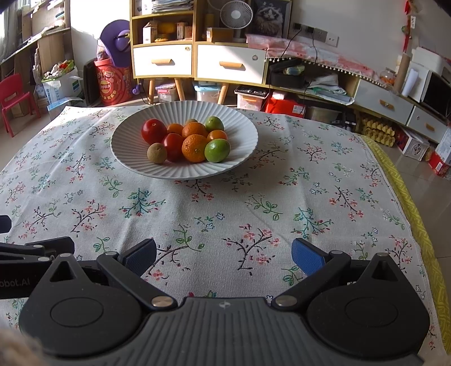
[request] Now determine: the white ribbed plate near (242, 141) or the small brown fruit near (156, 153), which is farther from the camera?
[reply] white ribbed plate
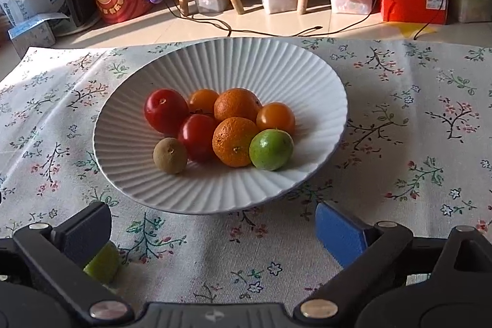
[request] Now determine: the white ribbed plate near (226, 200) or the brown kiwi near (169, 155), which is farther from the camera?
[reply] brown kiwi
